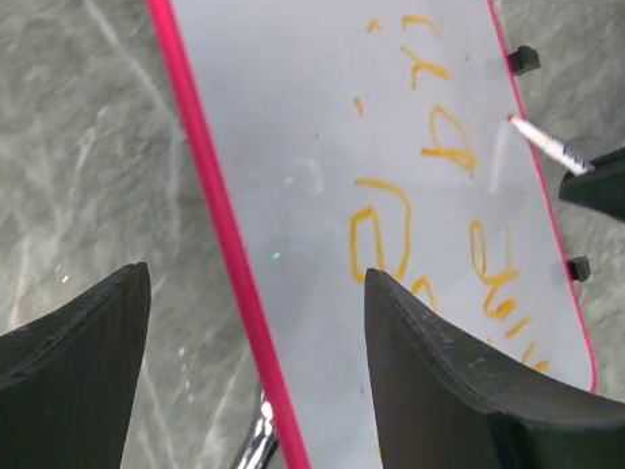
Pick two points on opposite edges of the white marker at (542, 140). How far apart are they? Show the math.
True span ≈ 6.1 cm
Opposite edges: (509, 117), (586, 171)
Apparent span = √((586 − 509)² + (171 − 117)²) = 94 px
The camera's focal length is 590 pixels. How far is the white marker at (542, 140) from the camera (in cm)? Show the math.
Distance from the camera = focal length × true span ÷ apparent span = 590 × 6.1 ÷ 94 = 38.3 cm
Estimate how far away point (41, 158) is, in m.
0.341
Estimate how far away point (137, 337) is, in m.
0.133
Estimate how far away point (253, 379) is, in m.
0.374
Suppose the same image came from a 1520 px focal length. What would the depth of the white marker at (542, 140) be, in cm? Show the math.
Distance from the camera = focal length × true span ÷ apparent span = 1520 × 6.1 ÷ 94 = 98.6 cm
